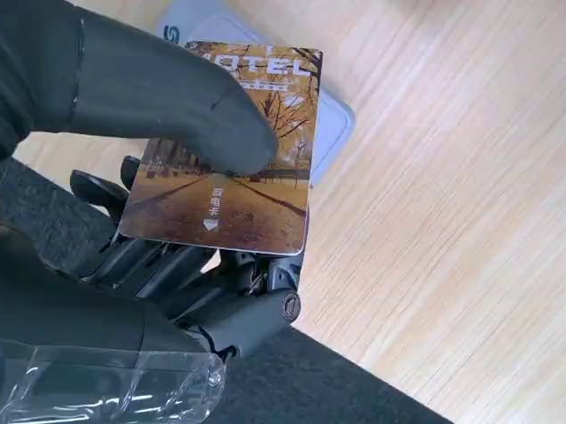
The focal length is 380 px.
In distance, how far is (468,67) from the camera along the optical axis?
26.5 centimetres

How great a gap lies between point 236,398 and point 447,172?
1.09m

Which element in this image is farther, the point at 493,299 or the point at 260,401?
the point at 260,401

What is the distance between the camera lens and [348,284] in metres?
0.29

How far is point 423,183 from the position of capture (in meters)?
0.28

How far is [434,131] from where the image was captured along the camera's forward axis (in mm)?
274

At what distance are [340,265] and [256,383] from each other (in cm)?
100.2

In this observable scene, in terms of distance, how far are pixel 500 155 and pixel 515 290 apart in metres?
0.12

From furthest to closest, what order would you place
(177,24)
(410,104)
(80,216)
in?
(80,216) → (410,104) → (177,24)

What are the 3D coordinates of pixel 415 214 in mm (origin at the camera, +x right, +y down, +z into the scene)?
(97, 2, 288)

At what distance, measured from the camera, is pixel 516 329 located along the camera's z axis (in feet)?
1.08

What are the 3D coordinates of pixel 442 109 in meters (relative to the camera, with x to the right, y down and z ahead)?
(0.110, -0.071, 0.270)

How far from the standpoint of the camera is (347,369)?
3.929 ft

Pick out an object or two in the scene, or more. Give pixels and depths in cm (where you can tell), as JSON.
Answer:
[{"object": "sensor", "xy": [334, 124], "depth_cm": 23.3}, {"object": "card", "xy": [234, 189]}]

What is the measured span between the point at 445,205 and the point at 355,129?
0.09 m

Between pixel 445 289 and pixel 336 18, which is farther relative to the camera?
pixel 445 289

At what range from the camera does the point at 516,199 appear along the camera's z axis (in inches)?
11.77

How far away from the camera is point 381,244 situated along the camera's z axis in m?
0.29
